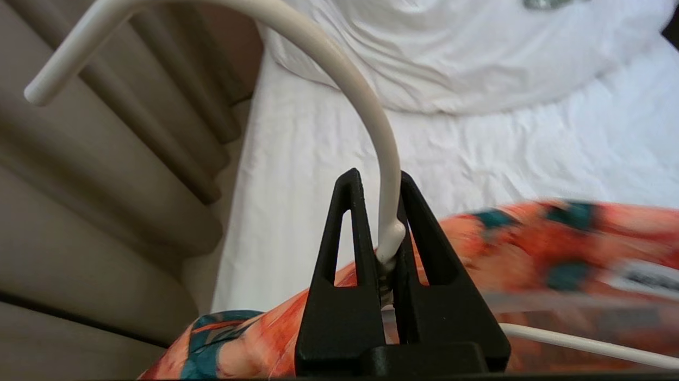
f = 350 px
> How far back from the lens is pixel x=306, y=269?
~76.5 centimeters.
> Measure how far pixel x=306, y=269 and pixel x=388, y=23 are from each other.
~63.2 centimeters.
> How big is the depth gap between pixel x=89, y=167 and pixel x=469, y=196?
~46.4 centimeters.
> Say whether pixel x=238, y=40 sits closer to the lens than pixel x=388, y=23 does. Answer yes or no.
No.
